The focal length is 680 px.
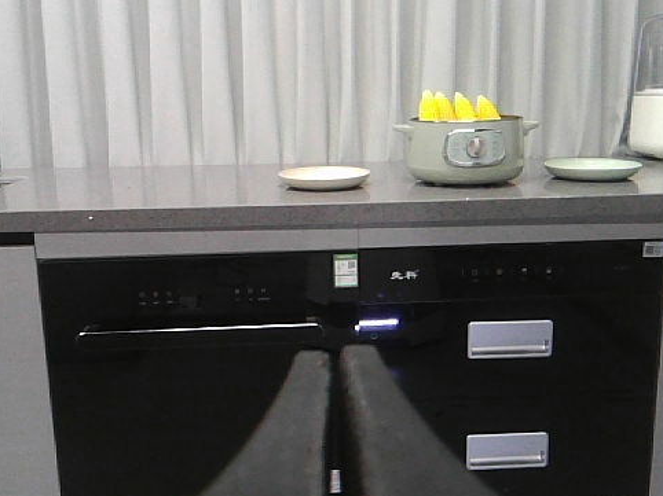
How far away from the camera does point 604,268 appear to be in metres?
1.294

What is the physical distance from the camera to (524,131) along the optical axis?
140.2cm

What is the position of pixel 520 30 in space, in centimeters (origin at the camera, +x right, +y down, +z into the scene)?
(49.5, -56.9, 178.3)

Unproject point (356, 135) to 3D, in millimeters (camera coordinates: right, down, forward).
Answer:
(68, -301, 1818)

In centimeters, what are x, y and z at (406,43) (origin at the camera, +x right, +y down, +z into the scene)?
(19.6, -53.7, 178.0)

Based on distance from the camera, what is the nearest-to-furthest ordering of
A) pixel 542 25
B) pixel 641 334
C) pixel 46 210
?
pixel 46 210
pixel 641 334
pixel 542 25

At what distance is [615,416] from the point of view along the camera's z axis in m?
1.371

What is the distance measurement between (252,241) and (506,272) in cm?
47.7

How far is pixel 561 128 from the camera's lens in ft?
6.089

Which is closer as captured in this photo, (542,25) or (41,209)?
(41,209)

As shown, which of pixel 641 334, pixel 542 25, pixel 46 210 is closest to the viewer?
pixel 46 210

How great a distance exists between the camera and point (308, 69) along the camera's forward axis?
1771mm

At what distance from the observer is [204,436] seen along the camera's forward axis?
133.5cm

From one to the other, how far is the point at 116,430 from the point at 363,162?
90.3 cm

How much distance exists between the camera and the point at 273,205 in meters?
1.231

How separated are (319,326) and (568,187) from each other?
558 mm

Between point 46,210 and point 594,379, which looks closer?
point 46,210

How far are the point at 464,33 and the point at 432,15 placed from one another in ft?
0.330

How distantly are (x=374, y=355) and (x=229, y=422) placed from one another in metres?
1.270

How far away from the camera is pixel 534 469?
4.575 ft

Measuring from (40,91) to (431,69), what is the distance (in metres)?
1.033

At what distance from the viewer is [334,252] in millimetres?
1262
